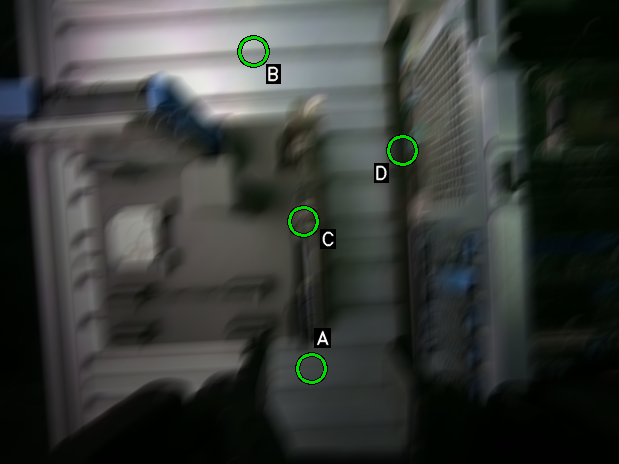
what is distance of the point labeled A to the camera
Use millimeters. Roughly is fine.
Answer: about 365 millimetres
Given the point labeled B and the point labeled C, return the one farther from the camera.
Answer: the point labeled B
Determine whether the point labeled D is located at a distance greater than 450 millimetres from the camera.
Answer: no
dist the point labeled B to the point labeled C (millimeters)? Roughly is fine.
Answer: about 177 millimetres
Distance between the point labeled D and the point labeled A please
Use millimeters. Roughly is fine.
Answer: about 221 millimetres
